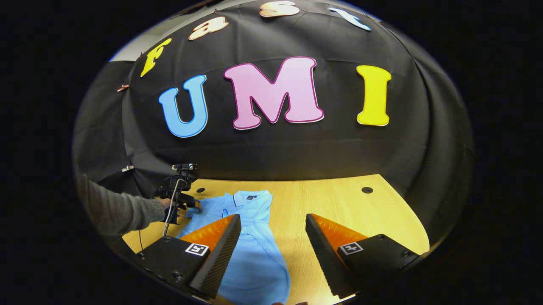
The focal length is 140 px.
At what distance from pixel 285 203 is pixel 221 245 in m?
0.436

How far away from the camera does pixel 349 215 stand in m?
0.344

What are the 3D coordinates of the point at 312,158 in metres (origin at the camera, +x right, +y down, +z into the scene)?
(0.176, 0.011, 0.577)

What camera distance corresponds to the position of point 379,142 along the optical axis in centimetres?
46.4

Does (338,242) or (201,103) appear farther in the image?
(201,103)

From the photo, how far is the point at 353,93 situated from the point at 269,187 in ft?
1.922

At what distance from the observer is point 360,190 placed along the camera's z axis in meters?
0.454

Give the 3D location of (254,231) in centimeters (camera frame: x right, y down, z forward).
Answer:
(-5.1, 25.4, 34.4)

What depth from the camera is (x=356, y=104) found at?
0.421 meters

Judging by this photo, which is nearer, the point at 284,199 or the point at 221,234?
the point at 221,234

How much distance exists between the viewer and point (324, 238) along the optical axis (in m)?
0.087

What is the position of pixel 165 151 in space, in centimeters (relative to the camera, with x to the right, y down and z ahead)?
(-68.5, -3.7, 67.5)

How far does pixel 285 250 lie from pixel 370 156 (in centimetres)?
55.4

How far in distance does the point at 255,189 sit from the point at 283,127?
342mm

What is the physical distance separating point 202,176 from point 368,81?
101.5 cm

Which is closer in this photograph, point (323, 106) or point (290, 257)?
point (290, 257)

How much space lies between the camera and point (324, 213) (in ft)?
1.269

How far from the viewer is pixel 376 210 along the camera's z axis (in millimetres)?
315

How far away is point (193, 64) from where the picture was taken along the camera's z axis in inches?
16.31

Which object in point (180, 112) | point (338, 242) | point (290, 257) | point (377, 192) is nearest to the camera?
point (338, 242)

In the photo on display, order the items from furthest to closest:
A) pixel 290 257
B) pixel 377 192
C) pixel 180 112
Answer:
pixel 180 112
pixel 377 192
pixel 290 257

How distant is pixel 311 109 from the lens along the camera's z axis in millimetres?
470

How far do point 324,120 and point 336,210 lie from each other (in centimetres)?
37.3
